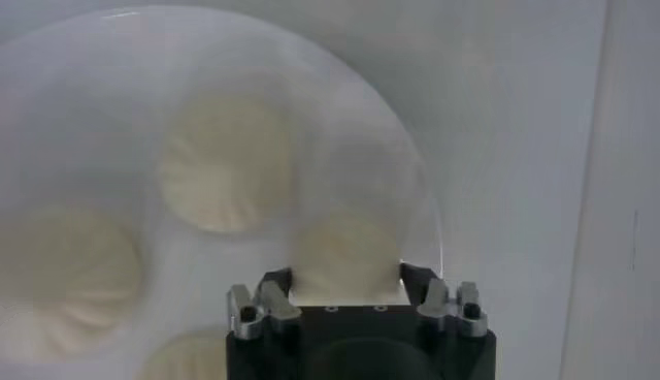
[request] What is the distance between the camera and pixel [595, 55]? Use centimetres.
[reply] 30.3
[request] What's the depth of pixel [375, 65] in this frame? Use centimetres.
[reply] 24.6
[request] What's the distance to pixel [583, 222] from the camera position? Use centimetres.
[reply] 30.9
[request] How far away from the viewer does pixel [420, 178] sit? Use centimetres.
[reply] 23.4
